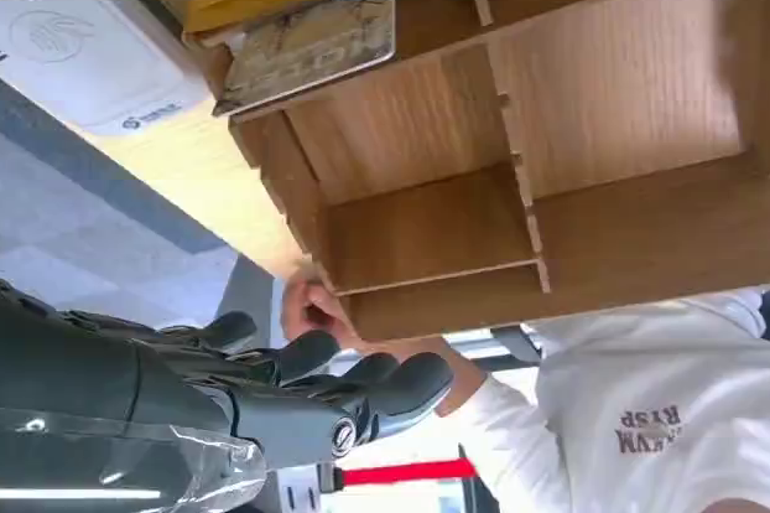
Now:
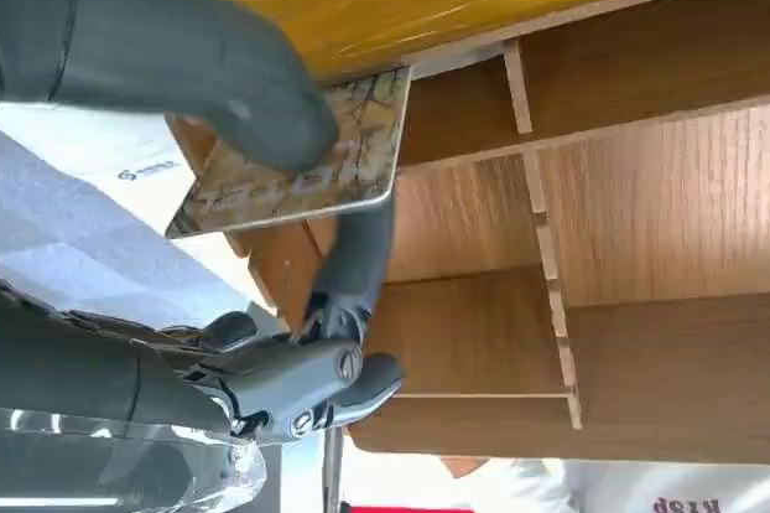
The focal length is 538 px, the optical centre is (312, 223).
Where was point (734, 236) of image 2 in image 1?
[658, 117]
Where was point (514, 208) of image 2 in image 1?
[479, 112]
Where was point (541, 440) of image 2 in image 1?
[518, 310]
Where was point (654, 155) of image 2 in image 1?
[589, 50]
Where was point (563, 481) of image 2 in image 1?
[540, 408]
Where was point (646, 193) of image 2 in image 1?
[586, 86]
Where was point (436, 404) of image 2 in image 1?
[427, 294]
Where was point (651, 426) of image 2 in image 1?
[606, 282]
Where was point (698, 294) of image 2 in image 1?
[635, 173]
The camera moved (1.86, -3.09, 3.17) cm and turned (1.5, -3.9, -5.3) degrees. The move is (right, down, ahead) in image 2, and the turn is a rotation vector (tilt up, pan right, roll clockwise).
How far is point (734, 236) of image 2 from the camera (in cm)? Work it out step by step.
In image 1: (658, 117)
Lens distortion: small
With the camera's turn undone = (658, 117) rotated by (-1.5, 3.9, 5.3) degrees = (719, 162)
Parallax in y = 162 - 236 = -74 px
Pixels from centre = 162 - 223 = -61 px
Depth = (focal length × move down - pixels from centre × move ahead) / parallax = (538 × (-3.09) - (-61) × 3.17) / (-74) = (-1662.42 - (-193.37)) / (-74) = -1469.05 / (-74) = 19.9 cm
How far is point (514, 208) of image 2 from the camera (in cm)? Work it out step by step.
In image 1: (479, 112)
Lens distortion: small
With the camera's turn undone = (479, 112) rotated by (-1.5, 3.9, 5.3) degrees = (528, 142)
Parallax in y = 142 - 208 = -66 px
Pixels from centre = 142 - 223 = -81 px
Depth = (focal length × move down - pixels from centre × move ahead) / parallax = (538 × (-3.09) - (-81) × 3.17) / (-66) = (-1662.42 - (-256.77)) / (-66) = -1405.65 / (-66) = 21.3 cm
